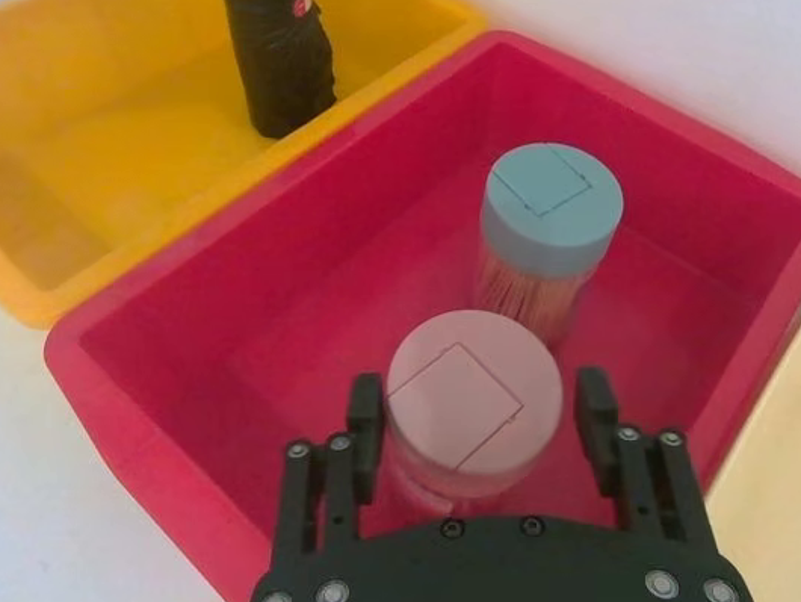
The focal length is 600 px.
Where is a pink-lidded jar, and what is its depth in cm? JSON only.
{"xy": [470, 400], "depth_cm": 15.9}
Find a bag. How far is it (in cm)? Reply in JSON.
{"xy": [280, 17], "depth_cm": 26.9}
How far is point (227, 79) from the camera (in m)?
0.350
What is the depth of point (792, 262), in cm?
22.1
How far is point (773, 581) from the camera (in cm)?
21.7
